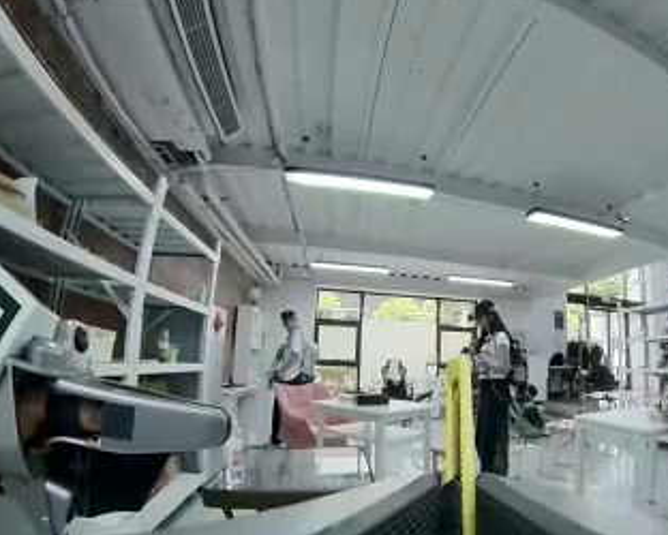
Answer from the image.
Say which is more distant from the camera: the spot at pixel (221, 84) or the spot at pixel (356, 294).
Answer: The spot at pixel (356, 294)
Say which is more distant from the camera: the spot at pixel (444, 26) or the spot at pixel (484, 260).
Answer: The spot at pixel (484, 260)
Say which is more distant from the camera: the spot at pixel (480, 277) or the spot at pixel (193, 133).
Answer: The spot at pixel (480, 277)
Estimate the camera's range to the spot at pixel (444, 142).
Answer: About 2.55 m
Say how far the spot at pixel (480, 277) is from the spot at pixel (193, 133).
Answer: About 3.74 m
what's the real distance the spot at pixel (356, 294) to the spot at pixel (444, 142)
Answer: About 2.63 m
